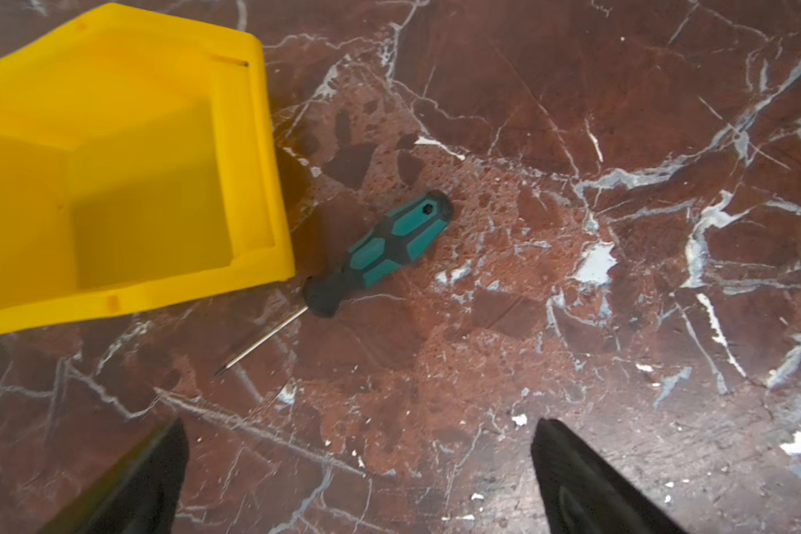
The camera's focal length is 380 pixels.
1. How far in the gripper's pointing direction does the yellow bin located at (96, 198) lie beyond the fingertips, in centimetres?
~17.3 centimetres
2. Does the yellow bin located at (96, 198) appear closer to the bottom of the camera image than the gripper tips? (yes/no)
no
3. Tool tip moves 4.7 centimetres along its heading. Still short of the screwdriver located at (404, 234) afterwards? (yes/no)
yes
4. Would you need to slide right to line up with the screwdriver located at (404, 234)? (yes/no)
yes
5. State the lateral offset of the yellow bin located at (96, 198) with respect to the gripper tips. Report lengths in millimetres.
left: 177 millimetres
